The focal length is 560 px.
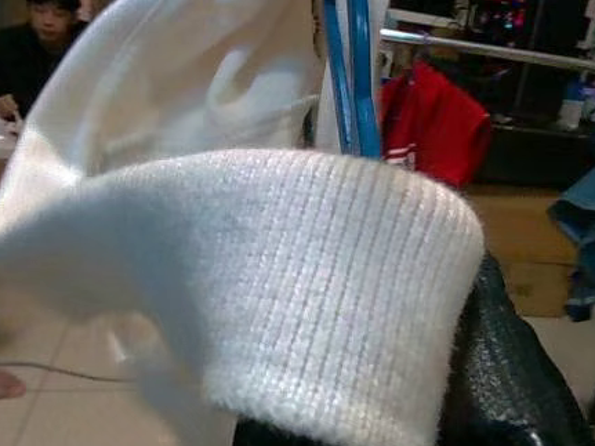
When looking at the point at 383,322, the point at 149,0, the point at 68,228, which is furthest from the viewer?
the point at 149,0

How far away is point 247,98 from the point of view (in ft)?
0.56

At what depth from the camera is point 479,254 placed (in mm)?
62

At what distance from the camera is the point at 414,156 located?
1.00m

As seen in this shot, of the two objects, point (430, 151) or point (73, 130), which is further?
point (430, 151)

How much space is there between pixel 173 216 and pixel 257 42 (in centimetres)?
11.0

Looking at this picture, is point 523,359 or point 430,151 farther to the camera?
point 430,151

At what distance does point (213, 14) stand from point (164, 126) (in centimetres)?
3.8

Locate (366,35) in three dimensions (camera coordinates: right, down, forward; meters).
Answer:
(0.015, -0.041, 0.120)

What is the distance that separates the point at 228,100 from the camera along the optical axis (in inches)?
6.73

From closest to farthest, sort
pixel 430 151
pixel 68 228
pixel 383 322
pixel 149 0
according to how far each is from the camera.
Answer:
pixel 383 322
pixel 68 228
pixel 149 0
pixel 430 151

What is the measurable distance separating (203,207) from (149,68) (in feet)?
0.38

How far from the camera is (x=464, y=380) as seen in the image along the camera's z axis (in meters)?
0.06

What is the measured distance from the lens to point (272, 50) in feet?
0.54

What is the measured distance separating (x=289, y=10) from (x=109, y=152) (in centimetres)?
6.9

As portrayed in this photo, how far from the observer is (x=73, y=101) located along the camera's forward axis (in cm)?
16.6

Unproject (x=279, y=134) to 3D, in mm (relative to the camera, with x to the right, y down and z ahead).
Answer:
(-5, -27, 171)

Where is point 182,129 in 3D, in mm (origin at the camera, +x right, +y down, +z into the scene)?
(-35, -29, 173)

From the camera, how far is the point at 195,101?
17.2cm

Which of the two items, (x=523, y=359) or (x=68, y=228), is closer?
(x=523, y=359)

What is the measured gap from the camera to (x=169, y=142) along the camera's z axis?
0.568ft

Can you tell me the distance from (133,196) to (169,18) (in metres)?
0.10
